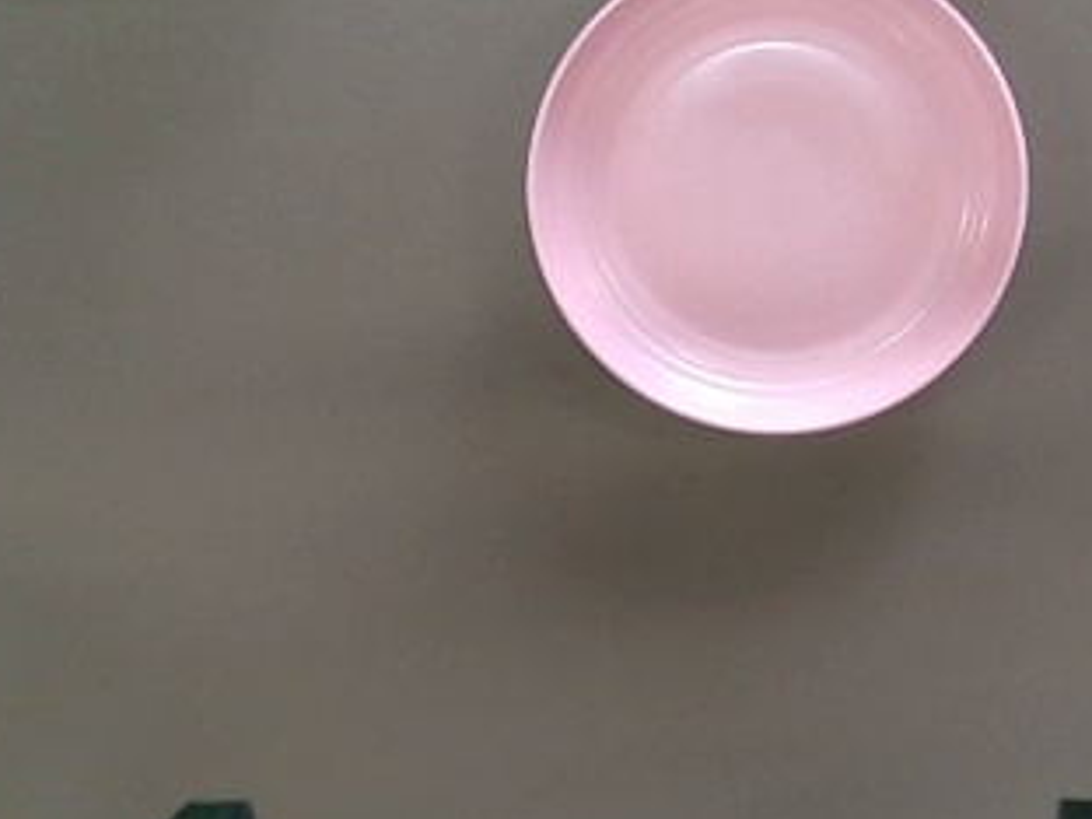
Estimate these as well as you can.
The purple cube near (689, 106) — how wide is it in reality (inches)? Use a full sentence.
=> This image doesn't seem to have a purple cube in it.
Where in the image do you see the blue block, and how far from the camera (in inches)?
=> I can't see the blue block here.
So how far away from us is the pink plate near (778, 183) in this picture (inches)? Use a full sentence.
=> The estimated depth of the pink plate near (778, 183) from the camera is 22.0 inches.
